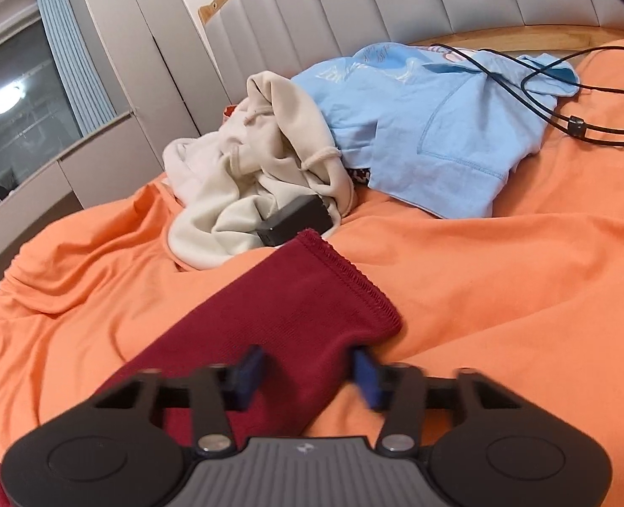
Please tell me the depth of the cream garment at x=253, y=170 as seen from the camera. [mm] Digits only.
363

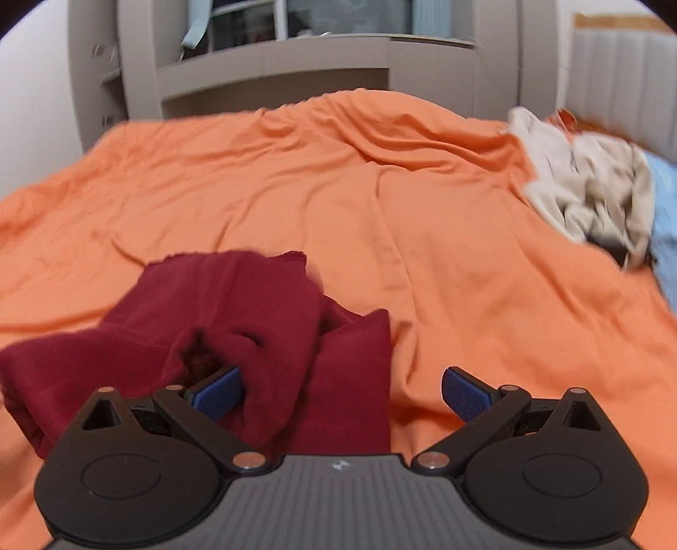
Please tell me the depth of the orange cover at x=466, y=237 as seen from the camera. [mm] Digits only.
329

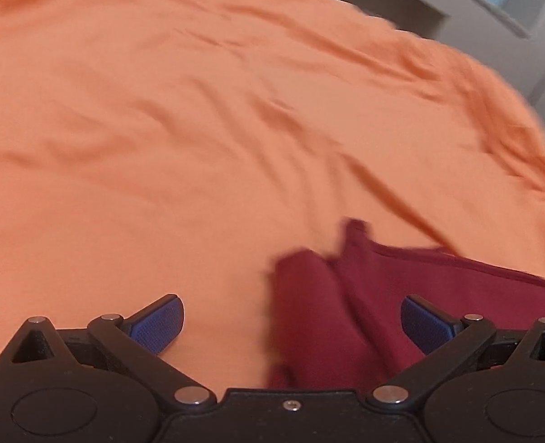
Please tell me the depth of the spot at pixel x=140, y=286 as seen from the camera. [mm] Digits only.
186

